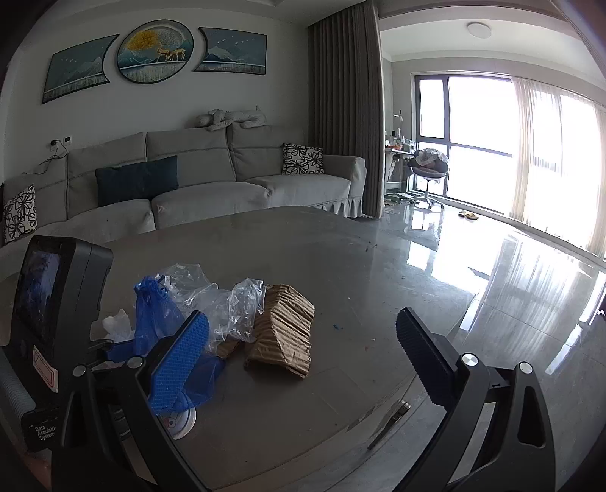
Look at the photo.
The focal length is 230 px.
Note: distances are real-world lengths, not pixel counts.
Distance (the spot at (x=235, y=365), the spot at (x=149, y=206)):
1.27 m
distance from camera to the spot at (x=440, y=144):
2.91 m
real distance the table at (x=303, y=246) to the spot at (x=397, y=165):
3.39 m
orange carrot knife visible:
N
